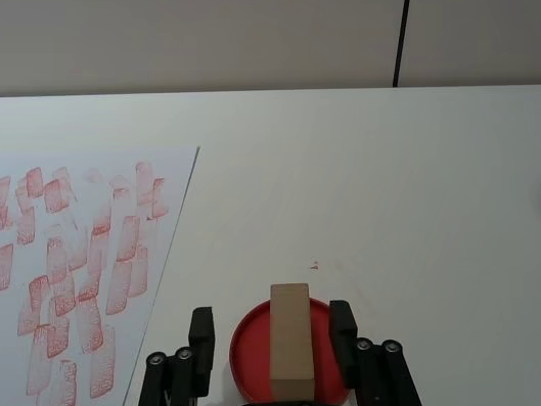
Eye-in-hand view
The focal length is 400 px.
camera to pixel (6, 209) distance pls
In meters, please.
about 0.303 meters
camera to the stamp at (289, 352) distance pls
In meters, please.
about 0.160 meters
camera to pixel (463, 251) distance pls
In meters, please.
about 0.249 meters
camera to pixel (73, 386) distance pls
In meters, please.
about 0.204 meters
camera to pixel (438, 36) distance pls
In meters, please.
about 0.350 meters
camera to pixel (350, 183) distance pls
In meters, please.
about 0.297 meters
